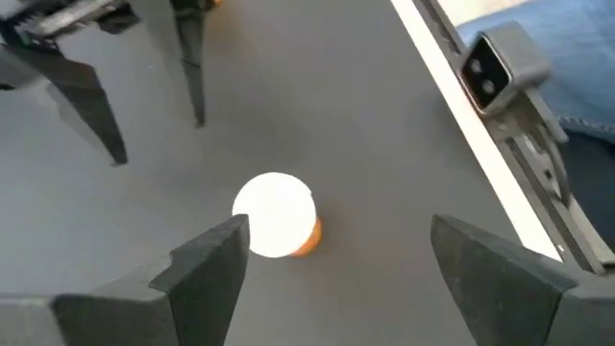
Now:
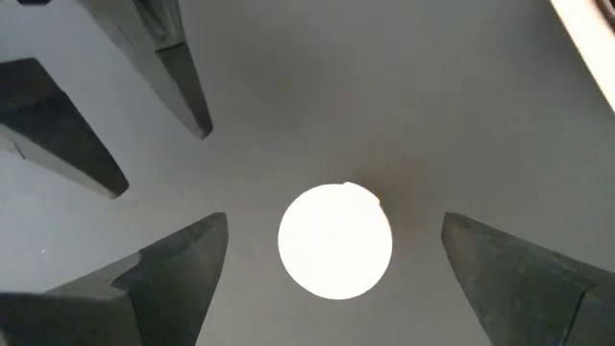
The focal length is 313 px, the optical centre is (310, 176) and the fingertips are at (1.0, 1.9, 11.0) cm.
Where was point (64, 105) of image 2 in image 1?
[101, 96]
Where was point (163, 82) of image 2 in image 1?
[179, 80]
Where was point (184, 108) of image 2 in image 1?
[188, 103]
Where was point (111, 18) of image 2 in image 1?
[159, 32]
